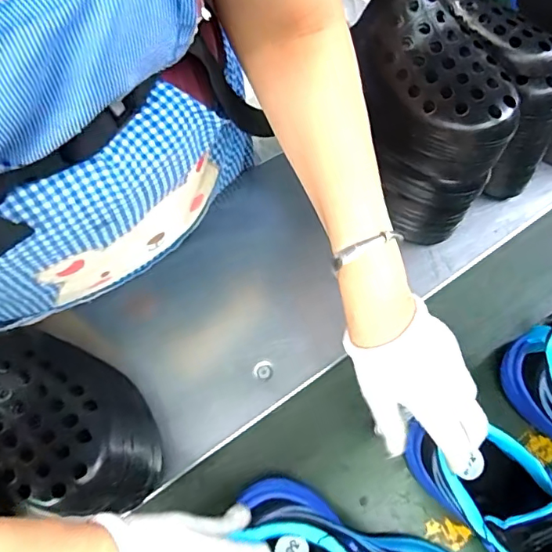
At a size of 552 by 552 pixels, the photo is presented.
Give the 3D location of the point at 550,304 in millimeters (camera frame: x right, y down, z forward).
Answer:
(300, 30, 500)

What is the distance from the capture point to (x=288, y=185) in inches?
22.33

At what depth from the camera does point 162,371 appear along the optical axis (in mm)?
518

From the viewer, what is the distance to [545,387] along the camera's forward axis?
41.3cm

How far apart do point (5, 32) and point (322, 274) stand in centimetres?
38.8

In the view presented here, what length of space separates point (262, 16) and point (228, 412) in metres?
0.345

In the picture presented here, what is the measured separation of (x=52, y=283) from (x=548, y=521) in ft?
1.208

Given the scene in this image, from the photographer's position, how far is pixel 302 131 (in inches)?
12.71

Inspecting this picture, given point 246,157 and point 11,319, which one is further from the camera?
point 246,157

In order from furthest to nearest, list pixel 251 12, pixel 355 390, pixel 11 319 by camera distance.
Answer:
pixel 355 390
pixel 11 319
pixel 251 12

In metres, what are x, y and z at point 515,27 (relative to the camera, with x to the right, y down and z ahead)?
(0.205, -0.213, 0.376)

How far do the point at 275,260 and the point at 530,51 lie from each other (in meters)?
0.320

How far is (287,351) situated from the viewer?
19.78 inches

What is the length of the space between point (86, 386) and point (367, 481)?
0.840 feet

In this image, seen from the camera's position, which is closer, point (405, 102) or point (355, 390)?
point (405, 102)

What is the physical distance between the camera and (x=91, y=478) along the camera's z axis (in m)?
0.395

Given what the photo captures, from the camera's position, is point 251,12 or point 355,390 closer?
point 251,12

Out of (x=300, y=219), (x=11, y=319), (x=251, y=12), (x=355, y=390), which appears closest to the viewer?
(x=251, y=12)

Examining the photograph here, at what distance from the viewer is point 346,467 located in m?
0.478

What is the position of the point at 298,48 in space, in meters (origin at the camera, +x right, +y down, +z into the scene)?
(0.016, -0.141, 0.297)

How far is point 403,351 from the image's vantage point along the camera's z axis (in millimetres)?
355

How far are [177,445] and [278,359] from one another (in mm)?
113

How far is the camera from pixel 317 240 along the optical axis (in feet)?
1.767
